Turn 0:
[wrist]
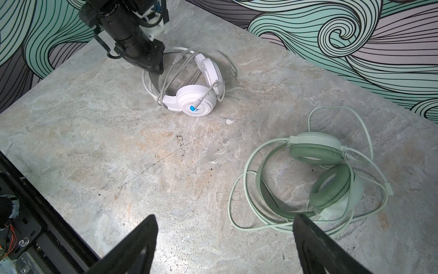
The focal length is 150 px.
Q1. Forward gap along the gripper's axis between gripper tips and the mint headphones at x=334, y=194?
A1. Approximately 0.14 metres.

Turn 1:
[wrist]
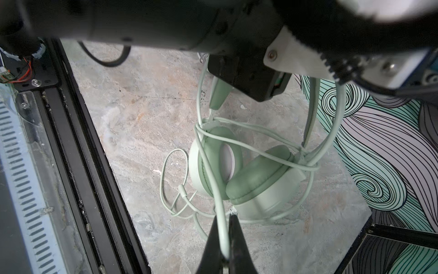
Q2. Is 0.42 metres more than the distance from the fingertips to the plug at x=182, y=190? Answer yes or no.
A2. yes

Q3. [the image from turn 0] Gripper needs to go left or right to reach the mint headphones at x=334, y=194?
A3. The answer is right.

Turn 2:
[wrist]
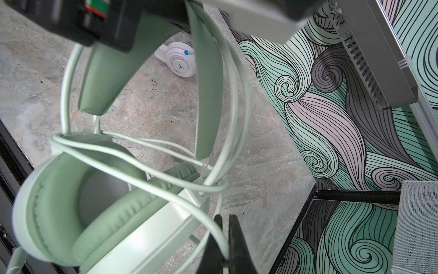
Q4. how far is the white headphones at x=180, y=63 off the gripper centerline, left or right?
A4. Approximately 0.12 metres to the left.

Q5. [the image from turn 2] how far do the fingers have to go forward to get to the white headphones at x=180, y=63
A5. 0.41 metres.

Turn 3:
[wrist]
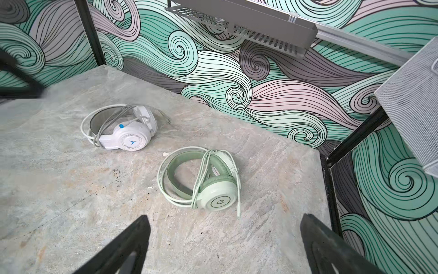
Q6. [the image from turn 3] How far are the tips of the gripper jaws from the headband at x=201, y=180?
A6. About 0.32 metres straight-line.

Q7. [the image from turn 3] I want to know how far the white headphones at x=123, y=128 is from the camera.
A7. Looks like 0.43 metres.

